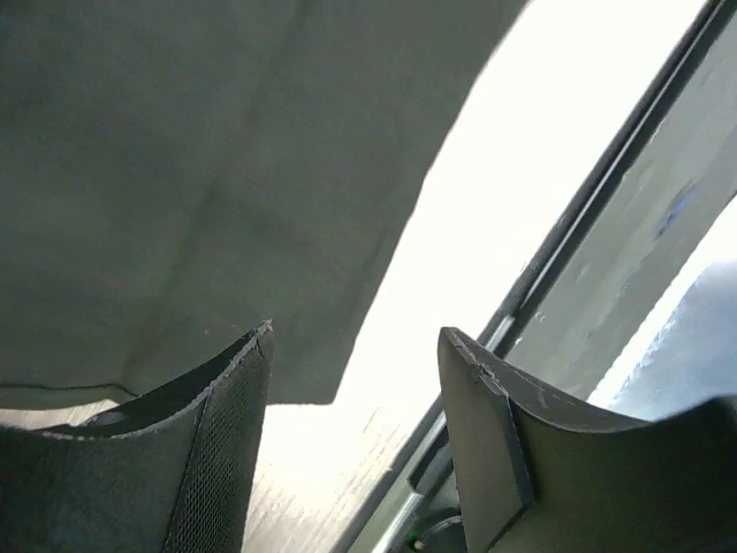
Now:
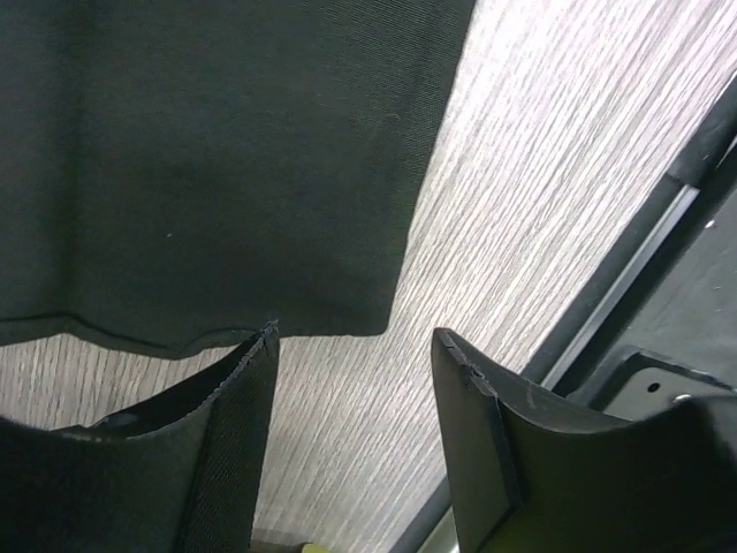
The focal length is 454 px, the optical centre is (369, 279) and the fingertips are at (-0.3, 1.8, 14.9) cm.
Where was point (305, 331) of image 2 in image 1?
[284, 399]
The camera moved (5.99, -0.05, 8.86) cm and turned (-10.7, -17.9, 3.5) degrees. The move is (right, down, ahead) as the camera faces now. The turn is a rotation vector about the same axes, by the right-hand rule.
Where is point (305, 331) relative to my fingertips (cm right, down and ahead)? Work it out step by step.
Match in image 1: (284, 399)
Lens distortion: small
Corrected for the turn = (284, 399) rotated by (10.7, 17.9, -3.5) degrees = (433, 311)
Disparity in x = 433 - 305 = 128 px
Pixels from centre = 433 - 369 = 64 px
Depth = (focal length · move right - pixels from centre · move ahead) / disparity = (454 · 5.99 - 64 · 8.86) / 128 = (2719.46 - 567.04) / 128 = 2152.42 / 128 = 16.8 cm
Right of the camera = (x - centre x) · depth / focal length = (305 - 369) · 16.8 / 454 = -2.4 cm
Down from the camera = (y - centre y) · depth / focal length = (331 - 279) · 16.8 / 454 = 1.9 cm
From the fingertips = (right, down, depth) - fingertips = (-2.4, 1.9, 16.8) - (-0.3, 1.8, 14.9) = (-2.1, 0.1, 1.9) cm
Between the fingers? maybe
